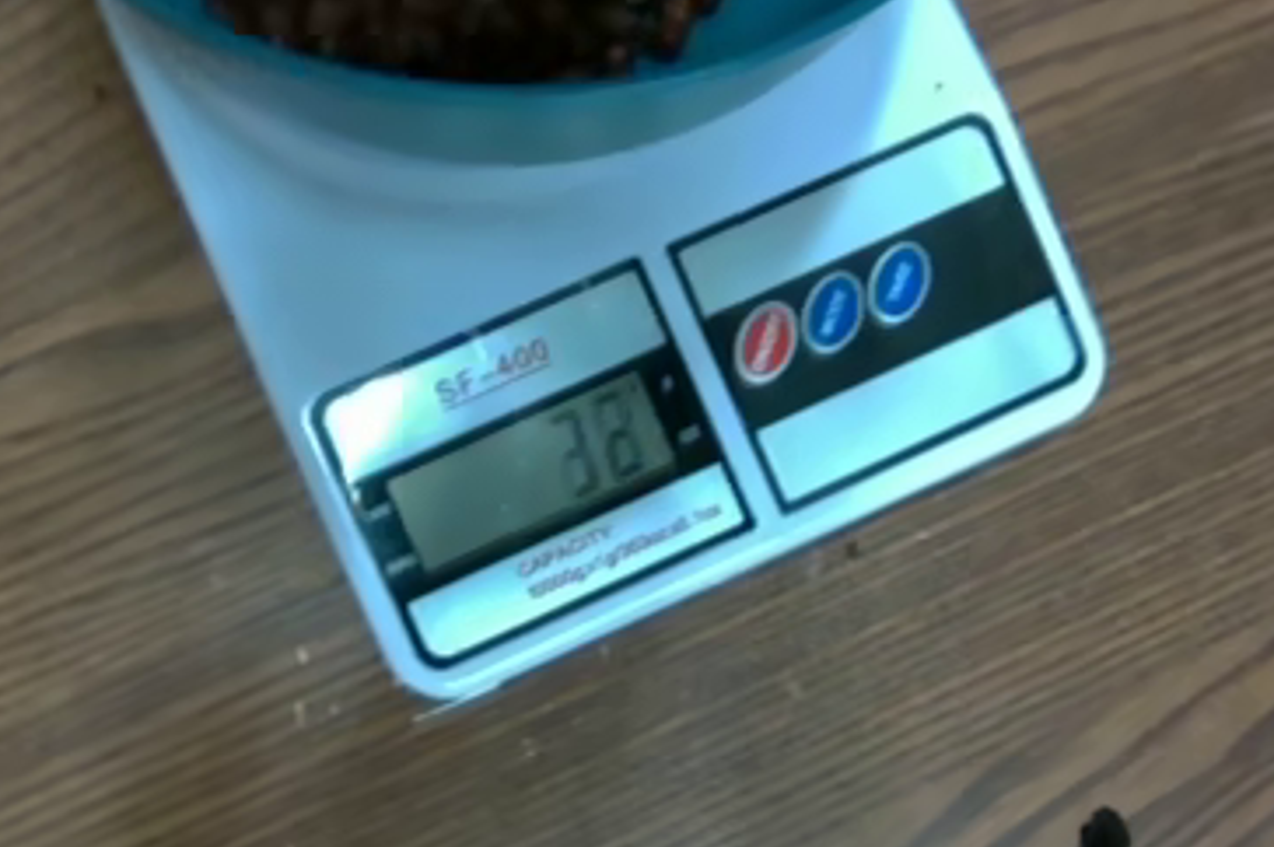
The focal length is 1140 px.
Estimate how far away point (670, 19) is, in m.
0.190
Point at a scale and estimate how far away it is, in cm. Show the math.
Pixel: (628, 362)
Endpoints: (252, 361), (975, 49)
Size in pixels = sqrt((975 - 252)^2 + (361 - 49)^2) = 787 px
True size ≈ 15.1 cm
Depth = focal length * true size / size in pixels = 1140 * 15.1 / 787 = 21.9 cm
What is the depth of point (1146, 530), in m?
0.233
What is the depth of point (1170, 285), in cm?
23.8
